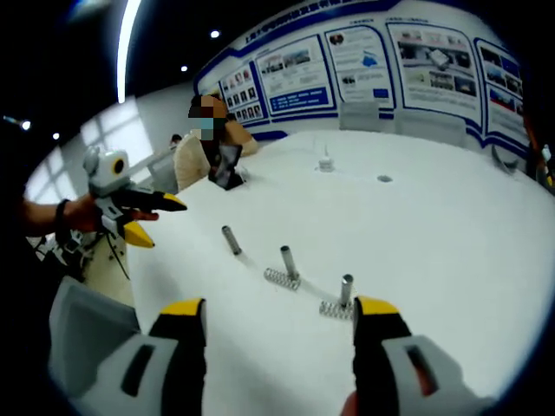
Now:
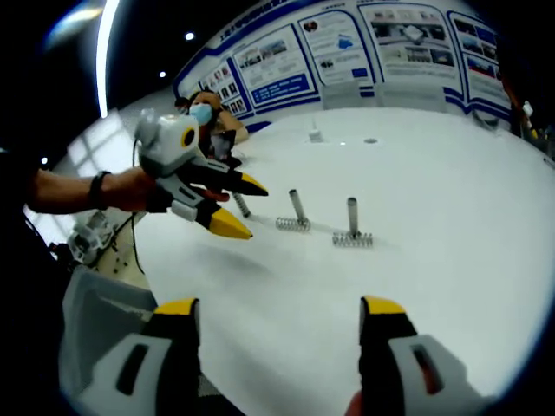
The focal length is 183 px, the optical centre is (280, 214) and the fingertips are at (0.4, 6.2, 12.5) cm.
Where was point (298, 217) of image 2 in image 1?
[288, 273]
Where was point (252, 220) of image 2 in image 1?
[241, 261]
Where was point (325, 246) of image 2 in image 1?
[312, 311]
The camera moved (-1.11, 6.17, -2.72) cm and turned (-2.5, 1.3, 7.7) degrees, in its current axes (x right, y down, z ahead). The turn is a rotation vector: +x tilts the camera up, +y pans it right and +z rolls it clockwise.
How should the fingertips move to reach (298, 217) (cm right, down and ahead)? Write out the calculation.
Match in image 1: (288, 273)
Lens distortion: small
Corrected for the turn = (288, 273) rotated by (2.5, -1.3, -7.7) degrees = (291, 263)
Shift in y = 263 - 217 = 46 px
Pixels from centre = 263 - 214 = 49 px
Depth = (focal length * move down - pixels from centre * move ahead) / shift = (183 * 6.17 - 49 * (-2.72)) / 46 = (1129.11 - (-133.28)) / 46 = 1262.39 / 46 = 27.4 cm
Right of the camera ≈ 2.8 cm
Down from the camera ≈ 0.3 cm
Offset = (right, down, depth) - fingertips = (2.8, 0.3, 27.4) - (0.4, 6.2, 12.5) = (2.4, -5.9, 14.9) cm
Would closing now pinch that exact spot? no
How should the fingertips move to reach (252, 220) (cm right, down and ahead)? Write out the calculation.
Match in image 1: (241, 261)
Lens distortion: small
Corrected for the turn = (241, 261) rotated by (2.5, -1.3, -7.7) degrees = (243, 258)
Shift in y = 258 - 220 = 38 px
Pixels from centre = 258 - 214 = 44 px
Depth = (focal length * move down - pixels from centre * move ahead) / shift = (183 * 6.17 - 44 * (-2.72)) / 38 = (1129.11 - (-119.68)) / 38 = 1248.79 / 38 = 32.9 cm
Right of the camera = (x - centre x) * depth / focal length = (252 - 280) * 32.9 / 183 = -5.0 cm
Down from the camera = (y - centre y) * depth / focal length = (220 - 214) * 32.9 / 183 = 1.1 cm
Offset = (right, down, depth) - fingertips = (-5.0, 1.1, 32.9) - (0.4, 6.2, 12.5) = (-5.4, -5.1, 20.4) cm
Would closing now pinch that exact spot? no
